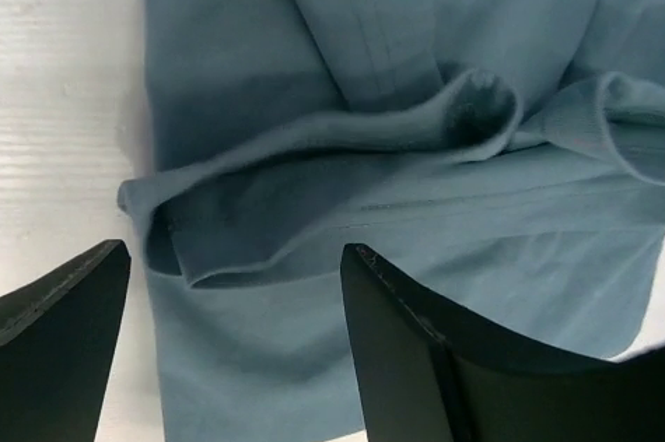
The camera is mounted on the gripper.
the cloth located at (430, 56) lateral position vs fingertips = Right 67 millimeters
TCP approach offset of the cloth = 78 millimeters
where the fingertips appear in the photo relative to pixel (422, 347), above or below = Above
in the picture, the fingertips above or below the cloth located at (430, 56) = Below
